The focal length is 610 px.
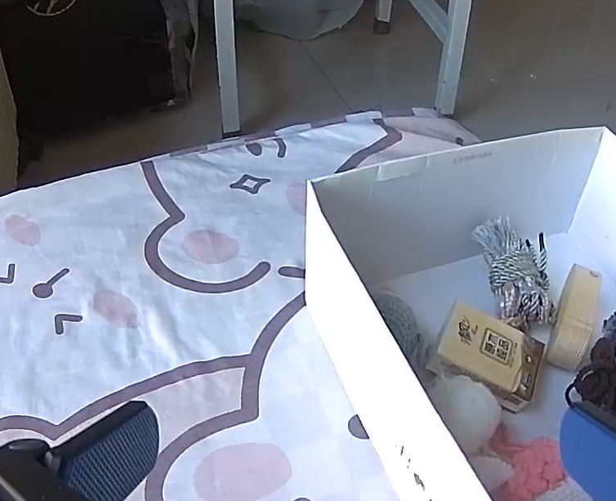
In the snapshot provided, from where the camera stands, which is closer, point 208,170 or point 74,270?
point 74,270

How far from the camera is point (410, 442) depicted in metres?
0.30

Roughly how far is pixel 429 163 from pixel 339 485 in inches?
8.68

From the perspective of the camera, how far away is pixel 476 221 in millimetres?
469

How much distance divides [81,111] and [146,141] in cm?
12.3

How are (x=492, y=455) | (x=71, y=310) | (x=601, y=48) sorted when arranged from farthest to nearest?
(x=601, y=48) > (x=71, y=310) > (x=492, y=455)

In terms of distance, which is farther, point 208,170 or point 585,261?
point 208,170

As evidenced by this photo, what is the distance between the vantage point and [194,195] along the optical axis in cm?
55.1

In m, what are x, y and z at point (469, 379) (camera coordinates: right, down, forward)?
(0.100, 0.081, 0.366)

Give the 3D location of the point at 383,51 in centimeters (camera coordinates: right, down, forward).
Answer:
(14.1, -38.3, 112.5)

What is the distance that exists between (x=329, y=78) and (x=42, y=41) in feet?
1.62

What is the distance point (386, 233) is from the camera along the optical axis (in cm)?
44.0

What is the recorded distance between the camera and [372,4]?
124.5cm

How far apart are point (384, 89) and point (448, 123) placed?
40.9 centimetres

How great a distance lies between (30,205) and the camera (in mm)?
531

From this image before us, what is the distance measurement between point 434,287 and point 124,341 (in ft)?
0.79

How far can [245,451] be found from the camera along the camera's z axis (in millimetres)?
374

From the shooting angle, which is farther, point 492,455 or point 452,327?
point 452,327

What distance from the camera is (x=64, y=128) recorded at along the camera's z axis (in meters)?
0.91

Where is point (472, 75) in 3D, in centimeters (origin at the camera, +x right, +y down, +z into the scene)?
(29.8, -32.3, 106.1)

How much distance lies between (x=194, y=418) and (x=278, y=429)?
5.7cm

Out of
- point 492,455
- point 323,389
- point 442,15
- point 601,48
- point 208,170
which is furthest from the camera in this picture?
point 601,48

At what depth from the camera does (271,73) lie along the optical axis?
1057mm
